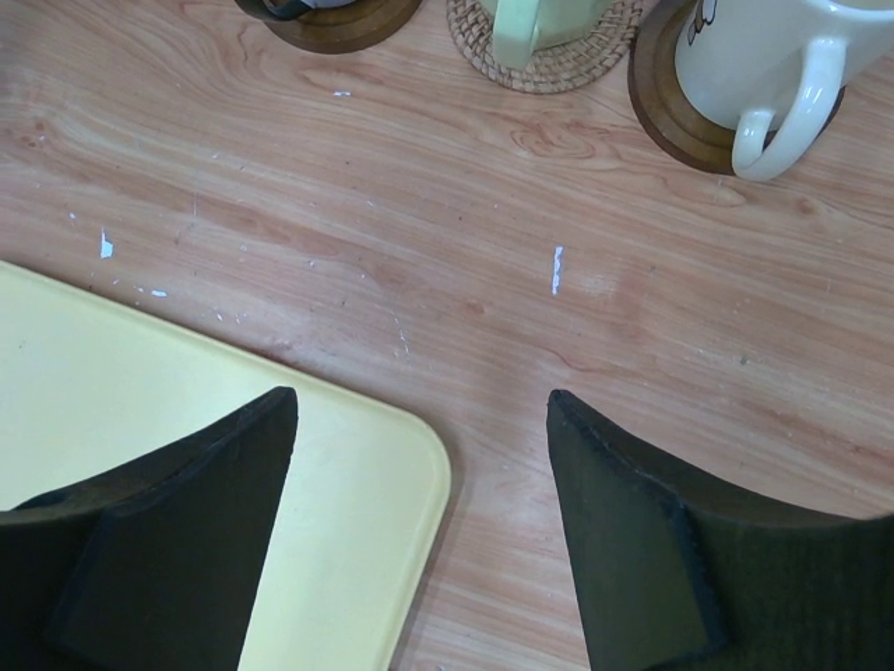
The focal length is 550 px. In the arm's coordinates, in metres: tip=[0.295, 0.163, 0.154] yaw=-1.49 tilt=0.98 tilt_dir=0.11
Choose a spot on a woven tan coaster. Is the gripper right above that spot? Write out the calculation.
Woven tan coaster: at (560, 69)
Where the gripper would land: (442, 400)
Error right in the picture ≈ 0.065 m
Error up in the picture ≈ 0.179 m
Picture right, in the arm's axes = (cos(yaw), sin(yaw)) = (cos(-1.49), sin(-1.49)) = (0.081, -0.997)
Picture up, in the arm's axes = (-sin(yaw), cos(yaw)) = (0.997, 0.081)
Move = error right × picture right + error up × picture up = 0.065 × (0.081, -0.997) + 0.179 × (0.997, 0.081) = (0.184, -0.050) m
Goal = tip + move = (0.295, 0.163) + (0.184, -0.050) = (0.479, 0.113) m
Length of the move = √(0.184² + (-0.050)²) = 0.191 m
Lined up (within 0.02 m)? 0.191 ≥ 0.02, so no
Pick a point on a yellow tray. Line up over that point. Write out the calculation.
Yellow tray: at (126, 380)
Where the gripper would land: (442, 400)
Error right in the picture ≈ -0.174 m
Error up in the picture ≈ 0.010 m
Picture right, in the arm's axes = (cos(yaw), sin(yaw)) = (cos(-1.49), sin(-1.49)) = (0.081, -0.997)
Picture up, in the arm's axes = (-sin(yaw), cos(yaw)) = (0.997, 0.081)
Move = error right × picture right + error up × picture up = -0.174 × (0.081, -0.997) + 0.010 × (0.997, 0.081) = (-0.004, 0.174) m
Goal = tip + move = (0.295, 0.163) + (-0.004, 0.174) = (0.291, 0.337) m
Length of the move = √((-0.004)² + 0.174²) = 0.174 m
Lined up already (within 0.02 m)? 0.174 ≥ 0.02, so no
